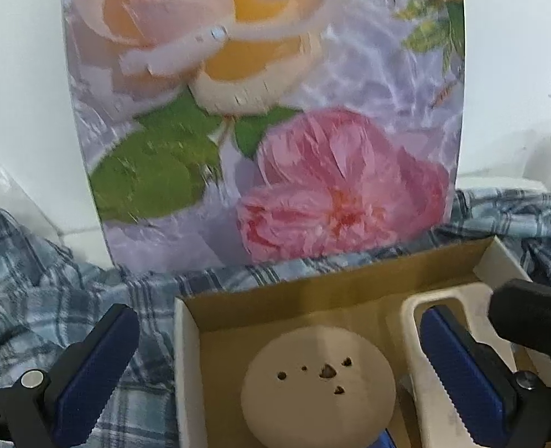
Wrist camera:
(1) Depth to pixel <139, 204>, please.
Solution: That's 23.7 cm.
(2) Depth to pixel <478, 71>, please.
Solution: That's 28.6 cm.
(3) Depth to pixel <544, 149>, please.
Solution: That's 37.8 cm.
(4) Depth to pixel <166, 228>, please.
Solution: That's 24.9 cm.
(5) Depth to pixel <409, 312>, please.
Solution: That's 18.6 cm.
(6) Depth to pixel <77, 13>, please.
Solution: That's 16.8 cm.
